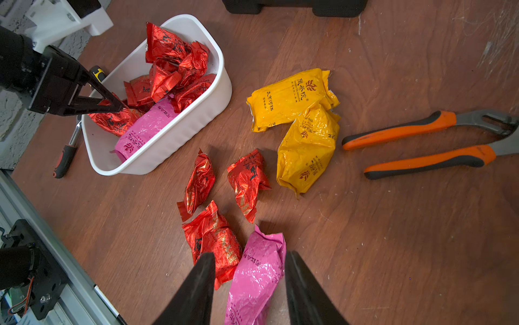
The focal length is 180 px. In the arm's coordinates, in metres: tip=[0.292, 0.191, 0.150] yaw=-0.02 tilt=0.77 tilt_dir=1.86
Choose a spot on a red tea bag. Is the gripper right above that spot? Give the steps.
Red tea bag: at (115, 123)
Where the gripper would land: (279, 239)
Offset right in the image ~ -0.265 m
Offset up in the image ~ 0.155 m
Image right, in the arm's axes = (cos(yaw), sin(yaw)) = (cos(-0.02), sin(-0.02)) = (1.000, -0.020)
Image up, in the arm's axes = (-sin(yaw), cos(yaw)) = (0.020, 1.000)
Move = offset right * image right + offset up * image up = -0.265 * (1.000, -0.020) + 0.155 * (0.020, 1.000) = (-0.262, 0.160) m
Target = tip + move = (0.292, 0.191) + (-0.262, 0.160) = (0.030, 0.351) m
Length of the move = sqrt((-0.262)**2 + 0.160**2) = 0.307 m
Lined up (within 0.02 m)? 0.307 >= 0.02, so no
